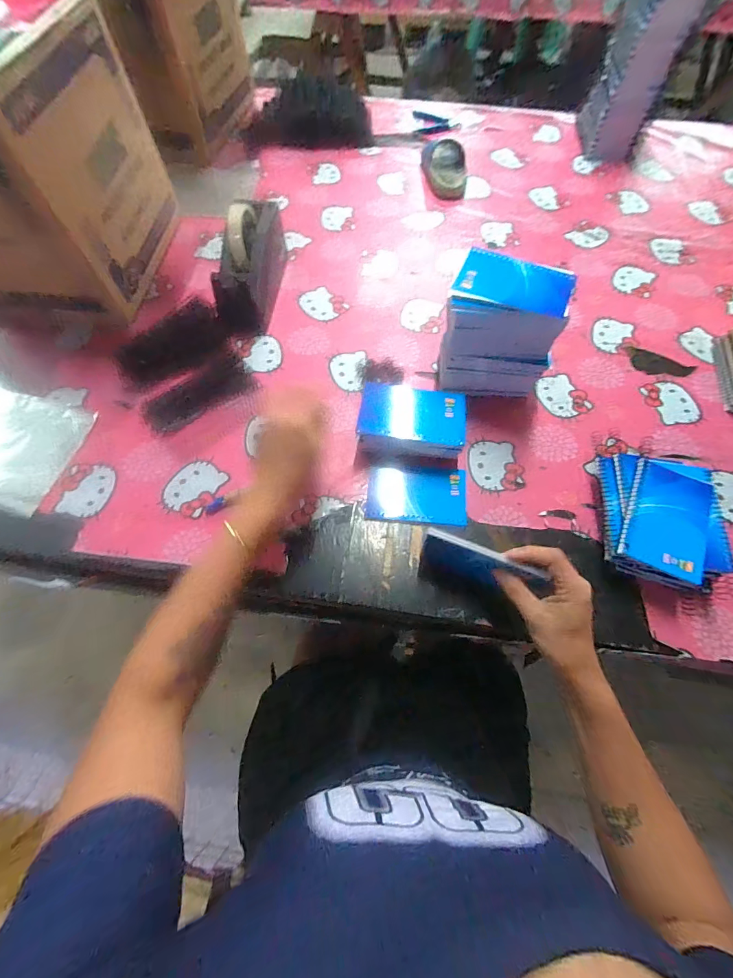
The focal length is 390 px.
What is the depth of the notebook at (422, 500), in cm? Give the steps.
Edge pixels: (366, 494), (466, 499)
Real span ≈ 13.2 cm
Span in pixels = √((466 − 366)² + (499 − 494)²) = 100 px
Distance from the camera = focal length × real span / span in pixels = 390 × 13.2 / 100 = 51.5 cm
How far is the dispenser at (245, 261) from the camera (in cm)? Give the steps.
Edge pixels: (267, 200), (233, 336)
Real span ≈ 22.6 cm
Span in pixels = √((267 − 233)² + (336 − 200)²) = 140 px
Distance from the camera = focal length × real span / span in pixels = 390 × 22.6 / 140 = 63.0 cm
